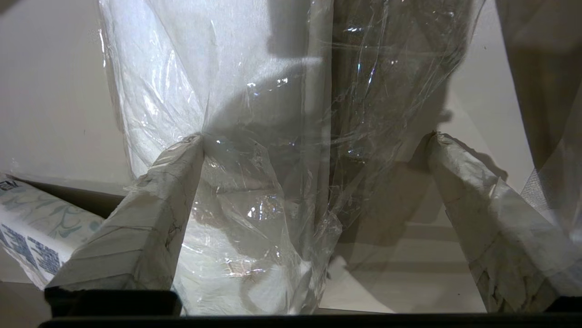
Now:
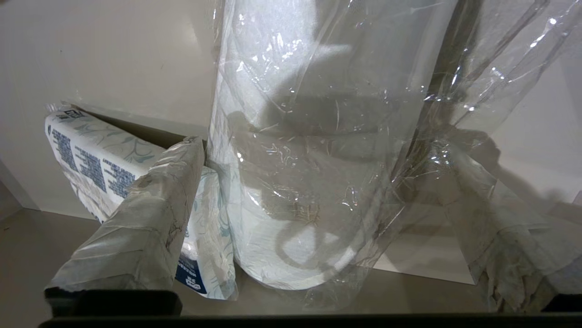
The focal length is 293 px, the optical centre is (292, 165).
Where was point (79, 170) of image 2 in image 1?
[12, 247]
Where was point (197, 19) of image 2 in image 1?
[99, 87]
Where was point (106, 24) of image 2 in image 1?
[17, 96]
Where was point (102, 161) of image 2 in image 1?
[27, 239]
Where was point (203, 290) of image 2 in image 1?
out of view
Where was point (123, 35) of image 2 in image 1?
[36, 106]
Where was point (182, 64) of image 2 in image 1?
[98, 131]
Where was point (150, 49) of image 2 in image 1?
[65, 117]
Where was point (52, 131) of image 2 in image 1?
out of view
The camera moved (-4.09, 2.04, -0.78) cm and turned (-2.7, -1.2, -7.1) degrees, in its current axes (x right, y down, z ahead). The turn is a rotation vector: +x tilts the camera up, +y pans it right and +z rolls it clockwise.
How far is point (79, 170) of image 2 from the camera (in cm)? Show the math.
In image 1: (12, 247)
Lens distortion: small
With the camera's turn undone = (12, 247) rotated by (2.7, 1.2, 7.1) degrees = (19, 197)
Shift in x = 19 - 79 = -60 px
Pixels from centre = 19 - 292 = -273 px
Depth = (focal length * move right - pixels from centre * move ahead) / shift = (293 * (-4.09) - (-273) * (-0.78)) / (-60) = (-1198.37 - 212.94) / (-60) = -1411.31 / (-60) = 23.5 cm
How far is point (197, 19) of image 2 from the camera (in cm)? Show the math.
In image 1: (99, 87)
Lens distortion: small
With the camera's turn undone = (99, 87) rotated by (2.7, 1.2, 7.1) degrees = (117, 50)
Shift in x = 117 - 197 = -80 px
Pixels from centre = 117 - 292 = -175 px
Depth = (focal length * move right - pixels from centre * move ahead) / shift = (293 * (-4.09) - (-175) * (-0.78)) / (-80) = (-1198.37 - 136.5) / (-80) = -1334.87 / (-80) = 16.7 cm
